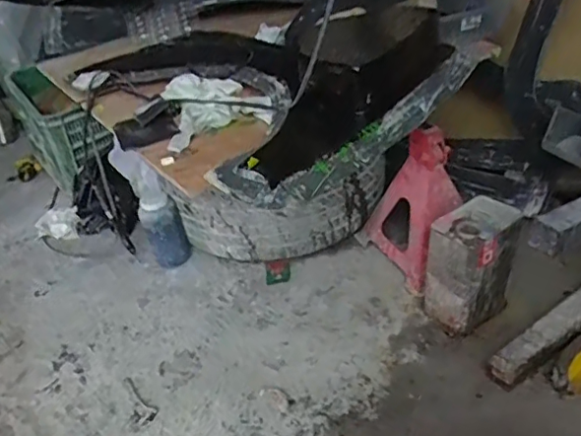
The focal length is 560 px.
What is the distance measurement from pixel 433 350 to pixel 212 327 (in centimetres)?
47.9

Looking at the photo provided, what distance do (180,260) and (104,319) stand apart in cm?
23.4

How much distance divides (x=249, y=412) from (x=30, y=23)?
177.0 centimetres

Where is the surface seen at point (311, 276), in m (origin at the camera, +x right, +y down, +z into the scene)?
(0.051, 0.141, 1.348)

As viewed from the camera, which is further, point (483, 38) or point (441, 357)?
point (483, 38)

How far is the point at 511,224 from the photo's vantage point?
105.4 cm

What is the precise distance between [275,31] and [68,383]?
1.004 meters

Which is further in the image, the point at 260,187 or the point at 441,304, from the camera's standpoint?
the point at 441,304

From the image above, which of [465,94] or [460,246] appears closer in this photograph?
[460,246]

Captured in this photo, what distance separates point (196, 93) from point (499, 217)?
69.0 cm

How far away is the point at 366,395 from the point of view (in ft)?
3.411

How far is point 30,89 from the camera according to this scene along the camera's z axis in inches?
69.68

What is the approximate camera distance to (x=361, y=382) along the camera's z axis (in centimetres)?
106.5

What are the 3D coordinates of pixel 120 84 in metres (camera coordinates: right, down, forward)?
(-0.394, -0.309, 1.298)

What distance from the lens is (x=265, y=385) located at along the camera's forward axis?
42.90 inches

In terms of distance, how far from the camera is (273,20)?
170.9 centimetres

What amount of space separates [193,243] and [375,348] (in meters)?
0.567

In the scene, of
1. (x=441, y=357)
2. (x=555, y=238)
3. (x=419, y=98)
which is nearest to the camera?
(x=555, y=238)

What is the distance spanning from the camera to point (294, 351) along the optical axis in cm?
115.0

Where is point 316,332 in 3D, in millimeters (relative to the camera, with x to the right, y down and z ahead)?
(55, 243, 1184)

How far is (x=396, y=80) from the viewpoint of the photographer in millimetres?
1146

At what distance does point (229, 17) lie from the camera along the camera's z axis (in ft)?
5.628

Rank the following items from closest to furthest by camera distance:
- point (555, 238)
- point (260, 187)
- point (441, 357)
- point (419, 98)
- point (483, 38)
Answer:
point (260, 187) < point (555, 238) < point (419, 98) < point (441, 357) < point (483, 38)
